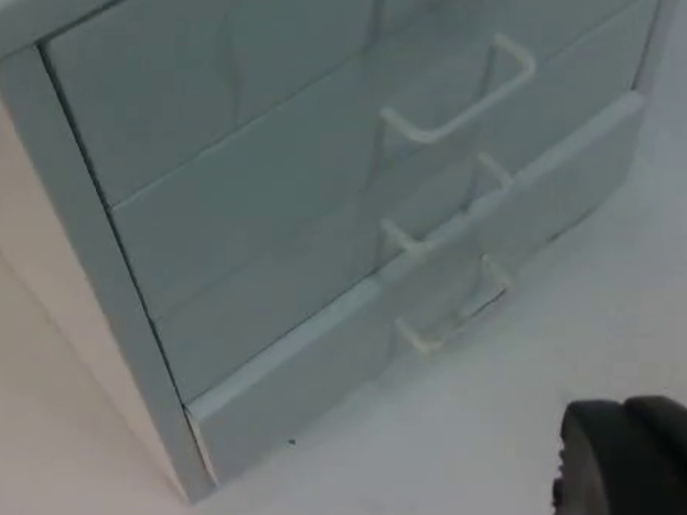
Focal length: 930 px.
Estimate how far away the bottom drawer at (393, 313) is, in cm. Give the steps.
Physical size ≈ 30.8 cm
Endpoints: (205, 456), (637, 129)
Size in pixels = √((637 − 205)² + (456 − 129)²) = 542 px
Depth = focal length × physical size ÷ size in pixels = 930 × 30.8 ÷ 542 = 52.8 cm
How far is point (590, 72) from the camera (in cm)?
48.0
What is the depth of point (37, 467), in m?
0.536
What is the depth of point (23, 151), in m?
0.295
